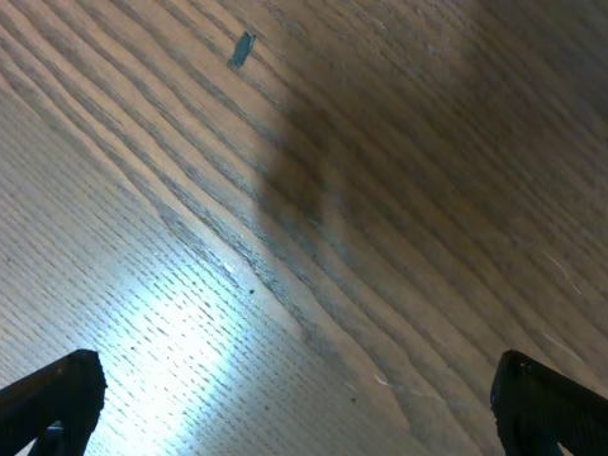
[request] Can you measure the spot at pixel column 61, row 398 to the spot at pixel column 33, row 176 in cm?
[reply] 12.6cm
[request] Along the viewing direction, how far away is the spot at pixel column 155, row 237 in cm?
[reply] 17.4cm
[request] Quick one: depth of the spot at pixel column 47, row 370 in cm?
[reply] 8.0cm
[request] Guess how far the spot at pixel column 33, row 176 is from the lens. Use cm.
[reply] 17.1cm
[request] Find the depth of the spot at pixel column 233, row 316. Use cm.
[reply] 17.8cm
